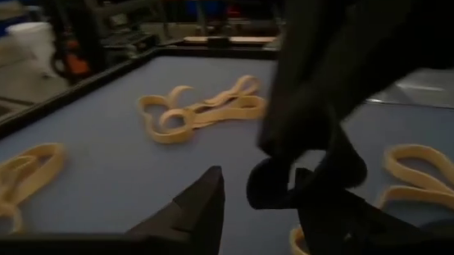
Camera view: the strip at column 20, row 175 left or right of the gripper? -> Left, I think.
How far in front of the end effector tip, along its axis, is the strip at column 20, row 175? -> 162mm forward.
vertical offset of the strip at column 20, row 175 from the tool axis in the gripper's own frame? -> The gripper should go 86mm down.
